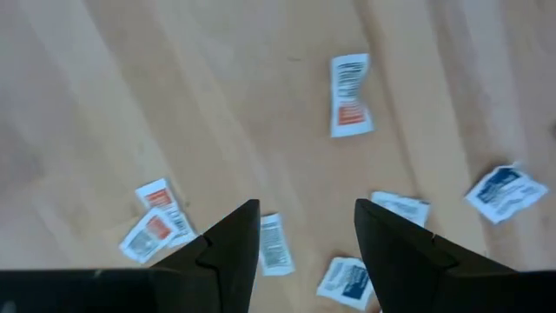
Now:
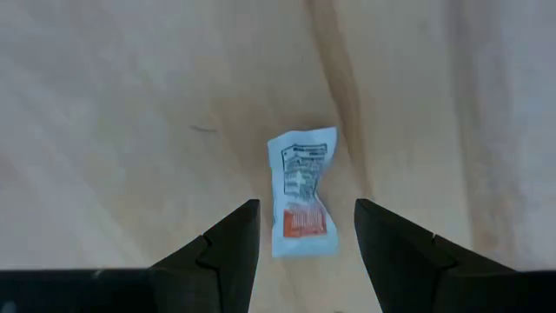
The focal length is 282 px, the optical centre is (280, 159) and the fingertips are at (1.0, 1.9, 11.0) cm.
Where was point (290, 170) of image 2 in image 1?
[341, 80]
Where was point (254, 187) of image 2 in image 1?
[320, 96]
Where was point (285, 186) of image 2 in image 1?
[338, 91]
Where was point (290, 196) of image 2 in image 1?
[342, 97]
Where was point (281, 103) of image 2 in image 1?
[336, 40]
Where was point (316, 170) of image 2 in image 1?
[357, 78]
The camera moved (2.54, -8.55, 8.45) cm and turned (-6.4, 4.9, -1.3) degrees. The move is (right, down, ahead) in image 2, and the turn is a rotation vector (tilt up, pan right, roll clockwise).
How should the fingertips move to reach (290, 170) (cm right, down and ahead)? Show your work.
Match in image 1: (341, 80)
Lens distortion: small
Corrected for the turn = (341, 80) rotated by (6.4, -4.9, 1.3) degrees = (320, 47)
Disparity in y = 47 − 170 = -123 px
Pixels from centre = 47 − 159 = -112 px
Depth = (focal length × move down − pixels from centre × move ahead) / disparity = (282 × (-8.55) − (-112) × 8.45) / (-123) = (-2411.1 − (-946.4)) / (-123) = -1464.7 / (-123) = 11.9 cm
Right of the camera = (x − centre x) × depth / focal length = (290 − 280) × 11.9 / 282 = 0.4 cm
Down from the camera = (y − centre y) × depth / focal length = (170 − 159) × 11.9 / 282 = 0.5 cm
Offset = (right, down, depth) − fingertips = (0.4, 0.5, 11.9) − (1.0, 1.9, 11.0) = (-0.6, -1.4, 0.9) cm
Between the fingers? maybe
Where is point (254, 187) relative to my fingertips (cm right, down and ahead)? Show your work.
Match in image 1: (320, 96)
Lens distortion: small
Corrected for the turn = (320, 96) rotated by (6.4, -4.9, 1.3) degrees = (298, 63)
Disparity in y = 63 − 187 = -124 px
Pixels from centre = 63 − 159 = -96 px
Depth = (focal length × move down − pixels from centre × move ahead) / disparity = (282 × (-8.55) − (-96) × 8.45) / (-124) = (-2411.1 − (-811.2)) / (-124) = -1599.9 / (-124) = 12.9 cm
Right of the camera = (x − centre x) × depth / focal length = (254 − 280) × 12.9 / 282 = -1.2 cm
Down from the camera = (y − centre y) × depth / focal length = (187 − 159) × 12.9 / 282 = 1.3 cm
Offset = (right, down, depth) − fingertips = (-1.2, 1.3, 12.9) − (1.0, 1.9, 11.0) = (-2.2, -0.6, 1.9) cm
Between the fingers? no
